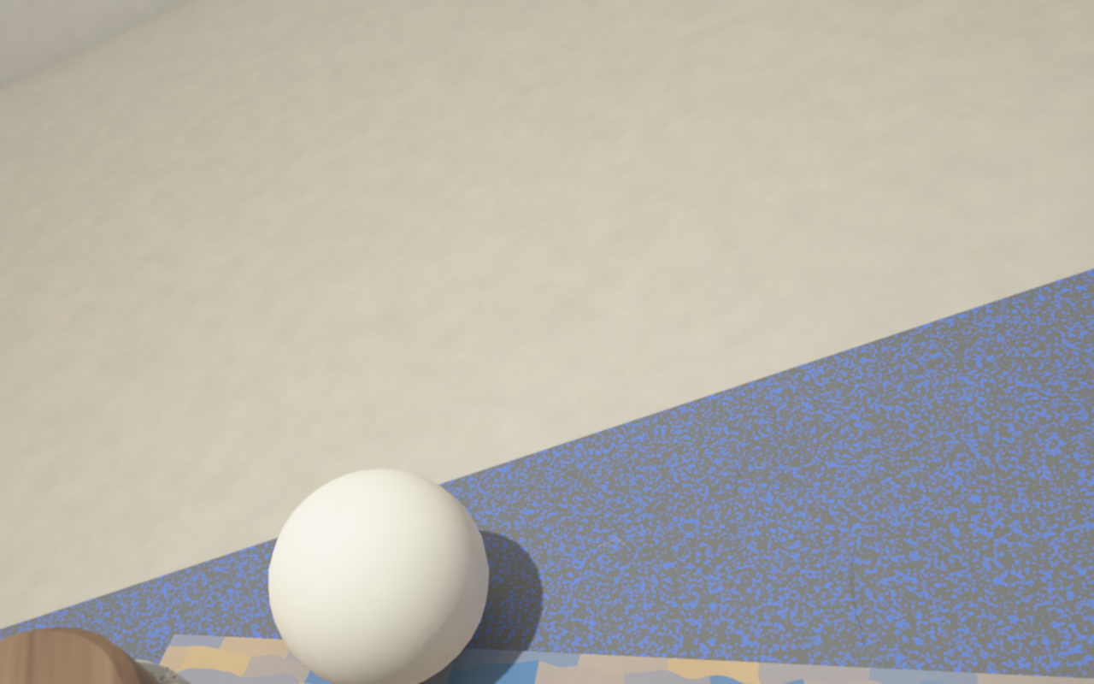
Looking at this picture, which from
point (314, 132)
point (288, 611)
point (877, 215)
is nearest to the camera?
point (288, 611)

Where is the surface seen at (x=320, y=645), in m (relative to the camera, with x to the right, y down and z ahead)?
(-0.064, 0.085, 0.293)

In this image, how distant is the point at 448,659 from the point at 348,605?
0.129 feet

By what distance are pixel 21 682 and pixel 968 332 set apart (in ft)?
0.979

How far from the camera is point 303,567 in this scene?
11.58 inches

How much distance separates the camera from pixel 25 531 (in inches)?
63.26

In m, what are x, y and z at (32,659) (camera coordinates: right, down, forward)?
(-0.092, 0.057, 0.187)

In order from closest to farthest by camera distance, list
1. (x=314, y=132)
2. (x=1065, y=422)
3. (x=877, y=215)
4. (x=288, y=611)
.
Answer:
(x=288, y=611) → (x=1065, y=422) → (x=877, y=215) → (x=314, y=132)

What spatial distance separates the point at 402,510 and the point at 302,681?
88mm

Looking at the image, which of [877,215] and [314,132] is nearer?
[877,215]

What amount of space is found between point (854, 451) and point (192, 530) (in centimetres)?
130.9

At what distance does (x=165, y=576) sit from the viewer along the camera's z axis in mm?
406

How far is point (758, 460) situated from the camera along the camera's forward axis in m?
0.347

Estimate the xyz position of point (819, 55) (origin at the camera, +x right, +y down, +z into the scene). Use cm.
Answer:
(46.3, -48.8, 177.4)

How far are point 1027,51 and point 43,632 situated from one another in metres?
1.694

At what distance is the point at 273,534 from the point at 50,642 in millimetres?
1275

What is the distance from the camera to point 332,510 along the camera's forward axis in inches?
11.83

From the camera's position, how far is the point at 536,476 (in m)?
0.376

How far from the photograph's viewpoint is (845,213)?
147.2 centimetres

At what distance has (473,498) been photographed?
379 millimetres

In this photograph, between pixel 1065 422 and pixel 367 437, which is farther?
pixel 367 437

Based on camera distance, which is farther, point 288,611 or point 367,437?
point 367,437

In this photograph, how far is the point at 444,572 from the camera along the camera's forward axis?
29.7 centimetres
